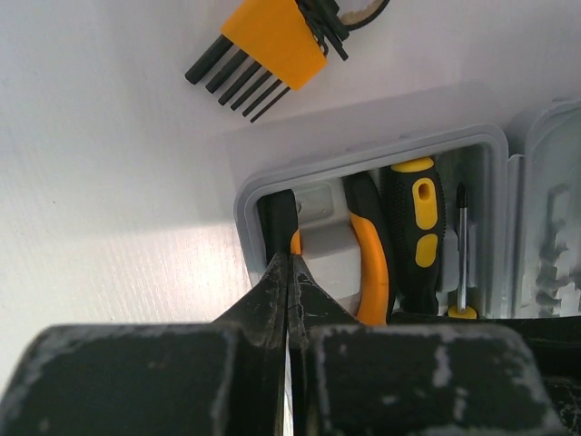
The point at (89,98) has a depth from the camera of 0.138 m.
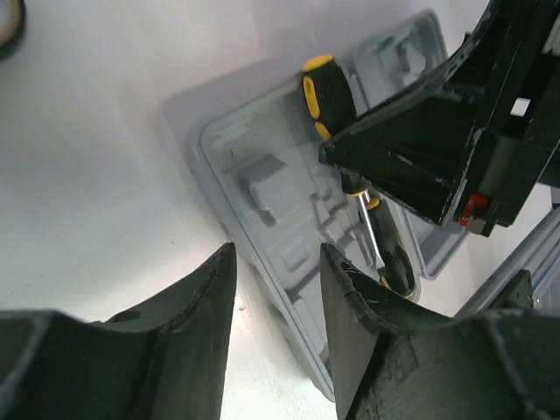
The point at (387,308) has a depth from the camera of 0.079 m.
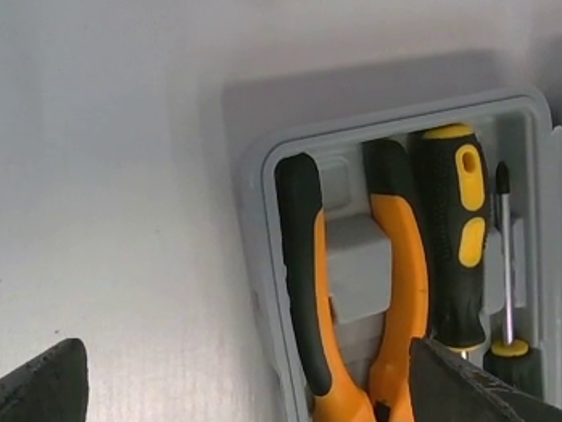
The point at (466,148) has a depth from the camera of 0.219 m.
